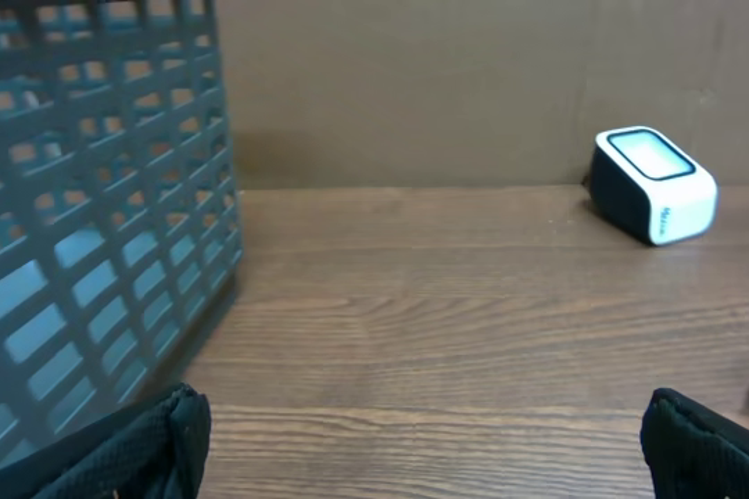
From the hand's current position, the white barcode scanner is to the right.
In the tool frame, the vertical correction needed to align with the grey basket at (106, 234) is 2.0 centimeters down.
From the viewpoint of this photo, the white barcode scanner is 44.8 centimeters away.
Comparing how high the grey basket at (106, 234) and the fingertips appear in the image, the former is higher.
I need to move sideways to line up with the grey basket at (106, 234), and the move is 15.8 centimeters to the left.
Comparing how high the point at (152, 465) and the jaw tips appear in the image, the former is lower.
